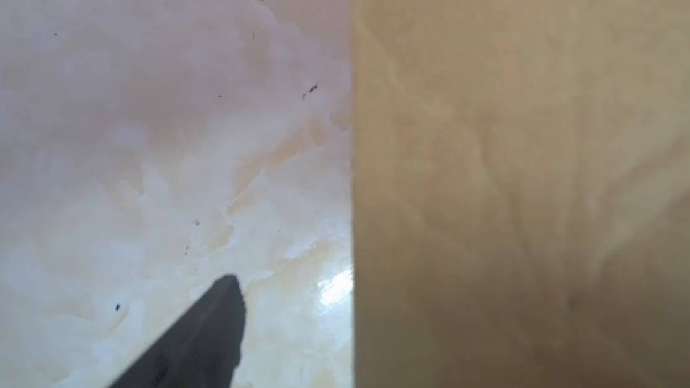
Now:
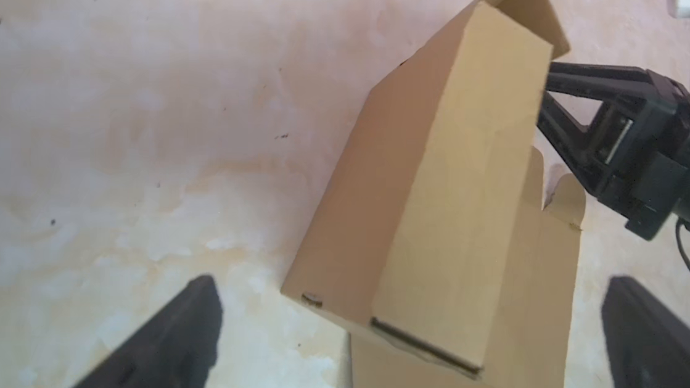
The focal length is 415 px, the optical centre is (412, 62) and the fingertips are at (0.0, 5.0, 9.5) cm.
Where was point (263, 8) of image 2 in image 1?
out of view
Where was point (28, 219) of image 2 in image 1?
[92, 314]
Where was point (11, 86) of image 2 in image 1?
out of view
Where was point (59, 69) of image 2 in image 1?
[8, 153]
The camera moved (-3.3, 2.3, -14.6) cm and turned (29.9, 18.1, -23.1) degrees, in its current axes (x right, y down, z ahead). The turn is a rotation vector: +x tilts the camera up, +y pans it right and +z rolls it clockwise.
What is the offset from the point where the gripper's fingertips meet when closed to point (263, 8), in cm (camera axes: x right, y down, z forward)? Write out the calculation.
Same point in image 1: out of view, so can't triangulate
Depth ≈ 31.9 cm
Right of the camera ≈ -11.4 cm
Down from the camera ≈ -3.9 cm
Offset = (right, down, depth) − fingertips = (-11.4, -3.9, 31.9) − (0.0, 5.0, 9.5) = (-11.4, -8.9, 22.4) cm
Between the fingers? no
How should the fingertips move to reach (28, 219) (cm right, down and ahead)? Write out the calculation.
Same point in image 1: (92, 314)
Lens distortion: small
Without the rotation = (92, 314) rotated by (-29.9, -18.1, 23.1) degrees = (-1054, 715)
Shift in x = -1054 − 28 = -1082 px
Pixels from centre = -1054 − 412 = -1466 px
Depth = (focal length × move right − pixels from centre × move ahead) ÷ shift = (415 × (-3.3) − (-1466) × (-14.6)) ÷ (-1082) = (-1369.5 − 21403.6) ÷ (-1082) = -22773.1 ÷ (-1082) = 21.0 cm
Right of the camera ≈ -19.5 cm
Down from the camera ≈ 7.5 cm
Offset = (right, down, depth) − fingertips = (-19.5, 7.5, 21.0) − (0.0, 5.0, 9.5) = (-19.5, 2.5, 11.5) cm
Between the fingers? no
